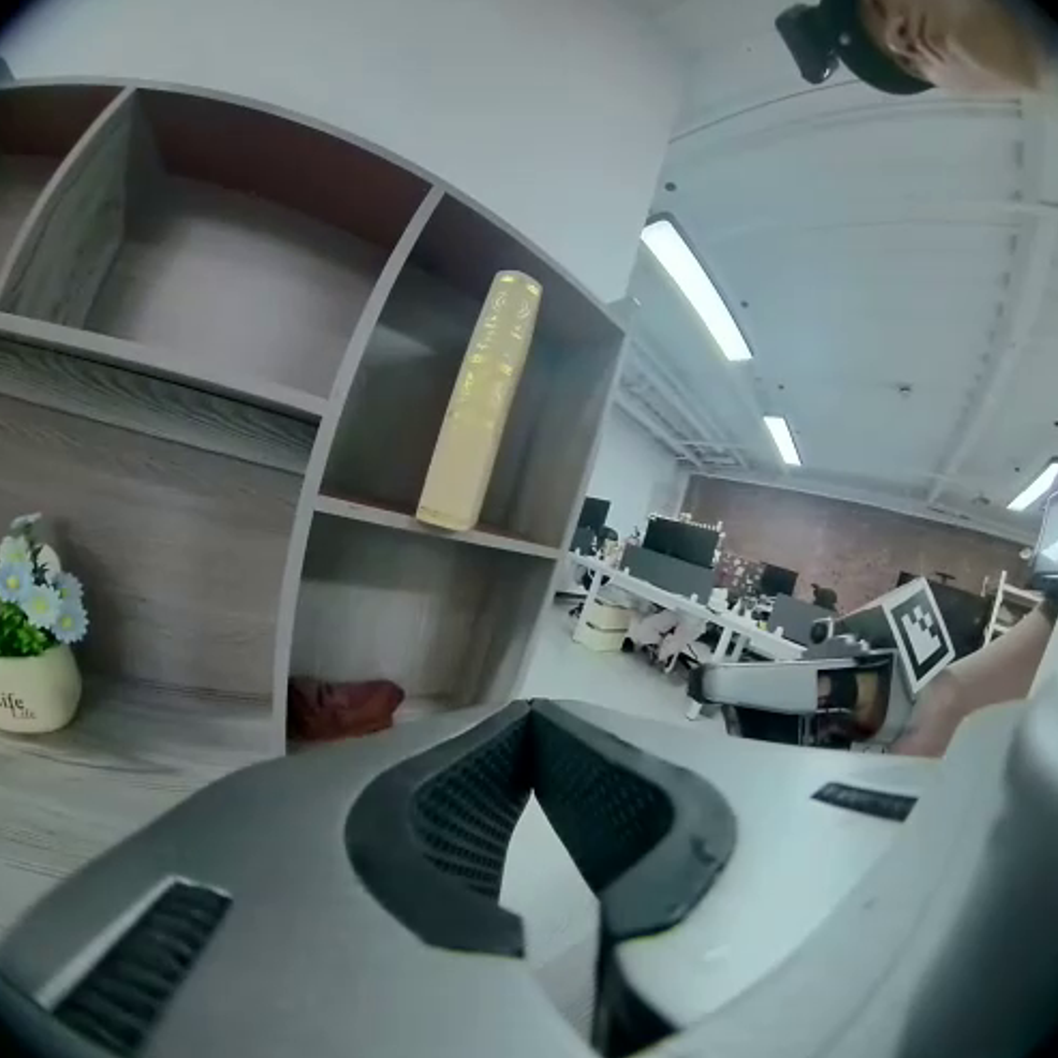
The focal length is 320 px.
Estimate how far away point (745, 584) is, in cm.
213.7
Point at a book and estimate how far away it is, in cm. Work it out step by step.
Pixel: (477, 404)
Edge pixels: (452, 391), (510, 408)
Size in the image = sqrt((510 - 452)^2 + (408 - 391)^2) = 60 px
Physical size ≈ 4.8 cm
Depth = focal length * physical size / size in the image = 320 * 4.8 / 60 = 25.6 cm
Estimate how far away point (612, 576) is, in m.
2.698
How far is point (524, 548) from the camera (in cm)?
33.3
